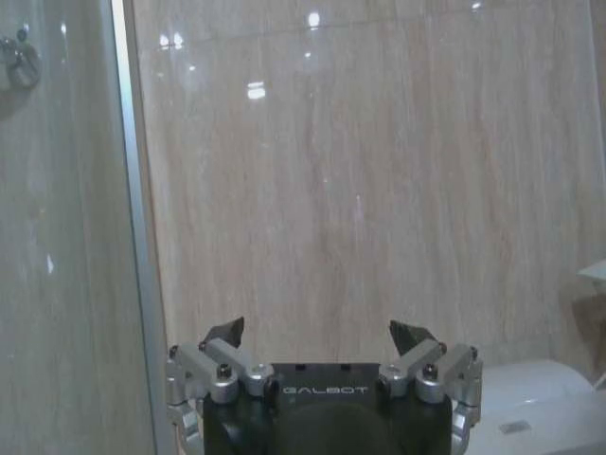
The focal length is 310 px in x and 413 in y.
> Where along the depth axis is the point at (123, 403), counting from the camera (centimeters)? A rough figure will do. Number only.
58
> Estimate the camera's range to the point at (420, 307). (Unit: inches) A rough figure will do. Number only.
28
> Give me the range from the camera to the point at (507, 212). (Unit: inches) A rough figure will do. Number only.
29
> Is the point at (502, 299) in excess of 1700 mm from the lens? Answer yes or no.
no
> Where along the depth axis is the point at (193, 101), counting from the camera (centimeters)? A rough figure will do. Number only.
67
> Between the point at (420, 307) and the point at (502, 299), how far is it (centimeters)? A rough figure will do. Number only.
20
